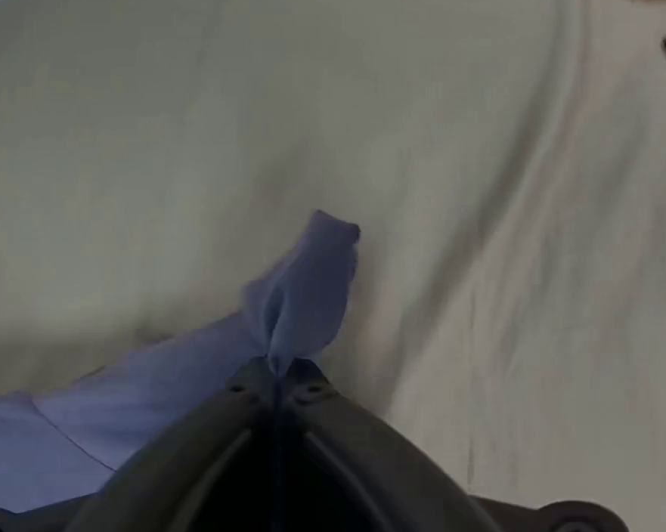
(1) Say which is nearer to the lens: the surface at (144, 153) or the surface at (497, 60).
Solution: From the camera's viewpoint, the closer of the surface at (144, 153) and the surface at (497, 60) is the surface at (497, 60).
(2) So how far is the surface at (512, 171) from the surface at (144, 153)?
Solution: The distance separating the surface at (512, 171) and the surface at (144, 153) is roughly 10.7 inches.
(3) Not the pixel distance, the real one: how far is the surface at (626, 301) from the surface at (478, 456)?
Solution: From the surface at (626, 301) to the surface at (478, 456) it is 4.5 inches.
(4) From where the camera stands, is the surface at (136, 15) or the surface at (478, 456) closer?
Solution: Between the surface at (136, 15) and the surface at (478, 456), the one closer to the camera is the surface at (478, 456).
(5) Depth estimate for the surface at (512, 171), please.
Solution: The surface at (512, 171) appears at a camera distance of 9.5 inches.
